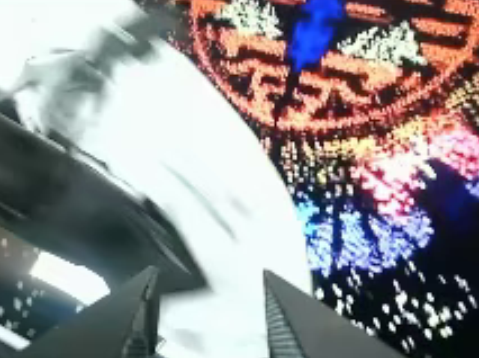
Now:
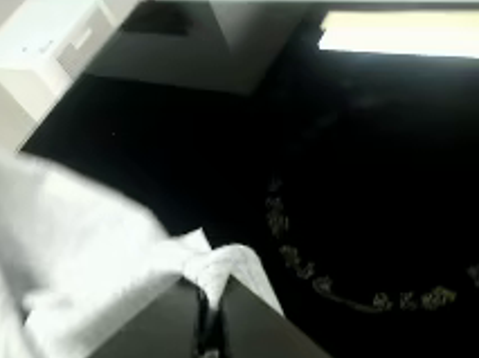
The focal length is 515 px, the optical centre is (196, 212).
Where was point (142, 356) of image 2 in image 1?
on the gripper
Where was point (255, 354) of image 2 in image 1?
on the gripper
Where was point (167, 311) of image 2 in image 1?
on the gripper
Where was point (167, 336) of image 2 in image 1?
on the gripper
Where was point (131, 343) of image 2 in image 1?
on the gripper
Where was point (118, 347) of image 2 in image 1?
on the gripper
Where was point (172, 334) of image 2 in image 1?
on the gripper
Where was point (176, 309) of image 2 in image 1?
on the gripper
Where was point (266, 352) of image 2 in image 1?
on the gripper
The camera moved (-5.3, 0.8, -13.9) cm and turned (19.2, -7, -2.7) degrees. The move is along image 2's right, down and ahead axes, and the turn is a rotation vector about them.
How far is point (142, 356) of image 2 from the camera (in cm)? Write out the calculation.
Match in image 1: it moves with the camera, so can't triangulate
Depth ≈ 12.8 cm
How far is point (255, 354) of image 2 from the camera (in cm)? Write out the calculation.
Match in image 1: it moves with the camera, so can't triangulate
Depth ≈ 12.9 cm
